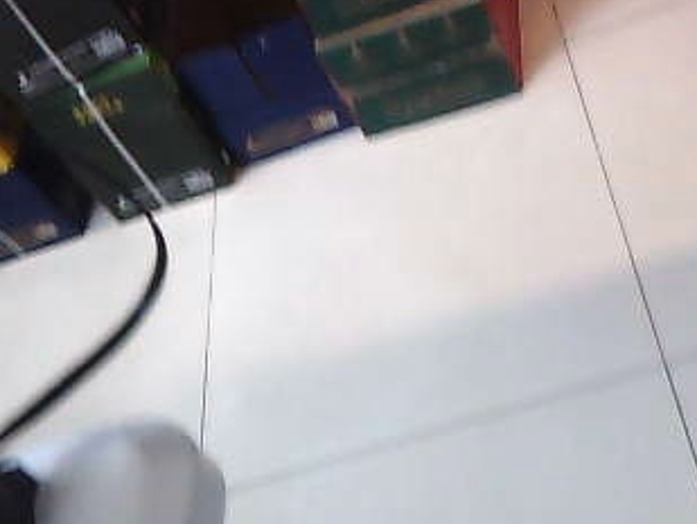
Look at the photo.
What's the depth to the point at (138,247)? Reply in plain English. From the lens, the point at (138,247) is about 1.62 metres away.
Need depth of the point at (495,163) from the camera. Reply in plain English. Seen from the camera, the point at (495,163) lies at a depth of 1.42 metres.
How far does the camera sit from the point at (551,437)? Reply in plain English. The point at (551,437) appears at a camera distance of 1.12 metres.
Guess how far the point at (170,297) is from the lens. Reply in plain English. Looking through the camera, the point at (170,297) is about 1.51 metres away.
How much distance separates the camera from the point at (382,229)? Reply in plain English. The z-distance from the camera to the point at (382,229) is 1.42 metres.
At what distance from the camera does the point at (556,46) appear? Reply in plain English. The range from the camera to the point at (556,46) is 1.53 metres.
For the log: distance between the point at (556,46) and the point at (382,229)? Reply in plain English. Between the point at (556,46) and the point at (382,229), the distance is 0.39 metres.
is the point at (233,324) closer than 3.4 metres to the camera yes
